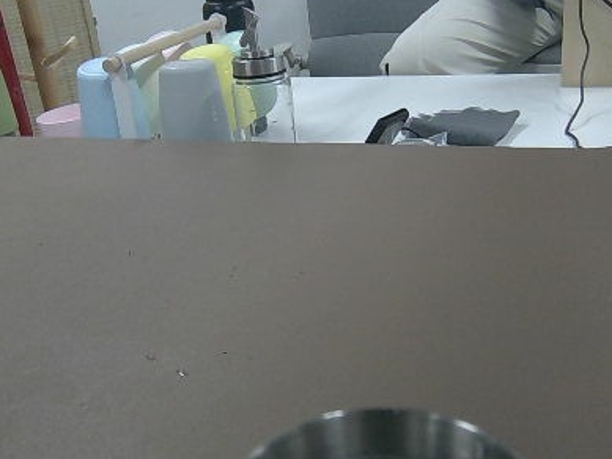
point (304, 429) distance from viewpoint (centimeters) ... 19.8
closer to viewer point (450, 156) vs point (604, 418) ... point (604, 418)
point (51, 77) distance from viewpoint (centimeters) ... 96.1
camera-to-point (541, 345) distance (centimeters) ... 33.4
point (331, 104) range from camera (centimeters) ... 116.2
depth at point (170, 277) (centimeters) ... 43.3
